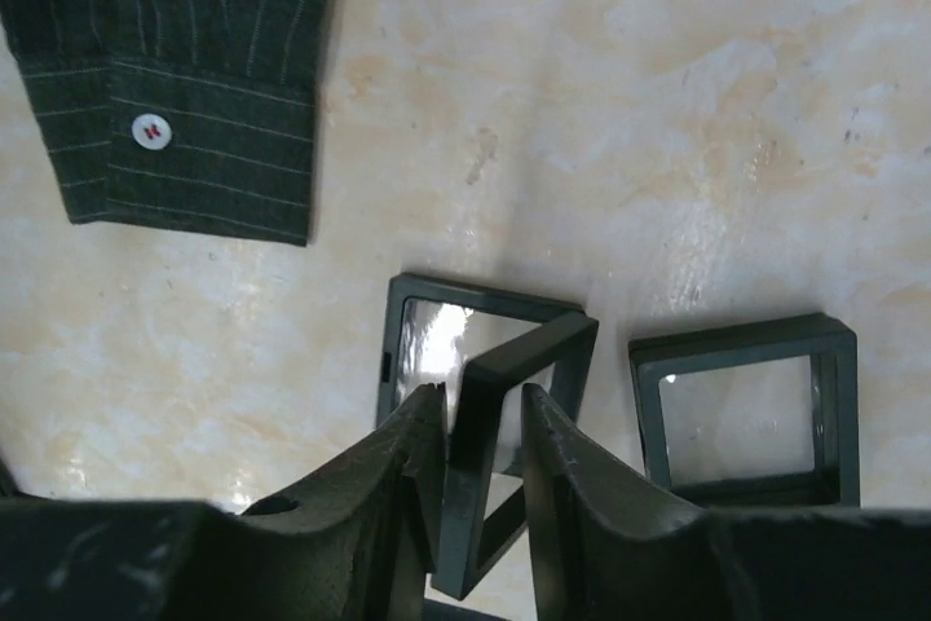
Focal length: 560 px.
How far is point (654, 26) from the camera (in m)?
0.173
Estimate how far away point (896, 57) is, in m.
0.168
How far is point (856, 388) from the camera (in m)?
0.181
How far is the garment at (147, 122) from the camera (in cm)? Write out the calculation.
Physical span ≈ 9.0 cm
Edges: (39, 122), (313, 122)
Apparent span = 313 − 39 = 274 px
Distance = focal length × physical span ÷ apparent span = 560 × 9.0 ÷ 274 = 18.4 cm
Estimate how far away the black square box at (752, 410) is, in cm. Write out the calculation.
Physical span ≈ 7.2 cm
Edges: (638, 413), (856, 409)
Apparent span = √((856 − 638)² + (413 − 409)²) = 218 px
Distance = focal length × physical span ÷ apparent span = 560 × 7.2 ÷ 218 = 18.5 cm
